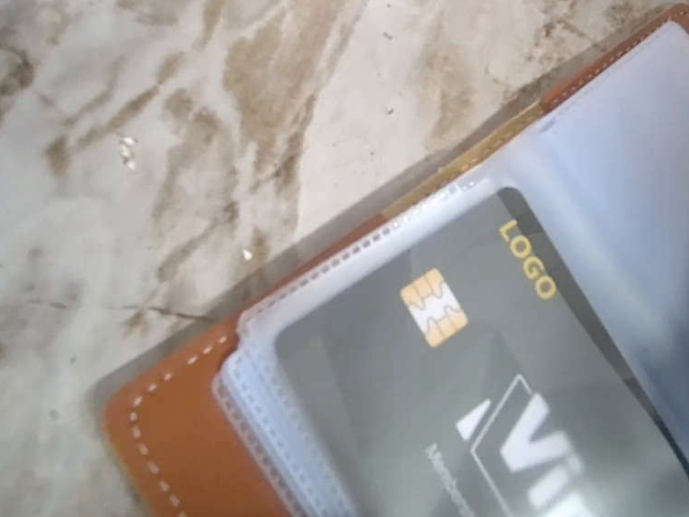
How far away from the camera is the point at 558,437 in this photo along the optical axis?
0.349 feet

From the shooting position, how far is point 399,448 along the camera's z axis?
0.102 m

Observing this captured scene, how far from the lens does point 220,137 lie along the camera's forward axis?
119 mm

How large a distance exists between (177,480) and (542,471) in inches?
2.36

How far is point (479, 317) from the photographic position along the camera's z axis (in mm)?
109

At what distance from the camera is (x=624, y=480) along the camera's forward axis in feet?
0.350

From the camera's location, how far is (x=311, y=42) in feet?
0.420

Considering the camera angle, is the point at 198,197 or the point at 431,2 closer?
the point at 198,197

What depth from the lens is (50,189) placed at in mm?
110

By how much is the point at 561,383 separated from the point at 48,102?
0.103 meters

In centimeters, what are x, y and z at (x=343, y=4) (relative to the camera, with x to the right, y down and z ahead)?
(0.0, -5.1, 13.2)

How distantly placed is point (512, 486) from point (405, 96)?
0.074 metres

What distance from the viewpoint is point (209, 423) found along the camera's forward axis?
0.336ft

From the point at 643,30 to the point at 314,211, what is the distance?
9.1 centimetres

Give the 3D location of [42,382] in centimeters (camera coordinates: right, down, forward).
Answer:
(-4.8, 1.8, 10.3)

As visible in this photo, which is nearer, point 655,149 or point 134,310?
point 134,310

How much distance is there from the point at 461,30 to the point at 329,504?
3.79 inches

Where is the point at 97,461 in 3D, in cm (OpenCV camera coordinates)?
(-3.9, 3.0, 10.2)

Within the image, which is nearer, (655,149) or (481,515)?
(481,515)

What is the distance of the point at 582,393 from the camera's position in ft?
0.358

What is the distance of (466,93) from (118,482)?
0.097 meters
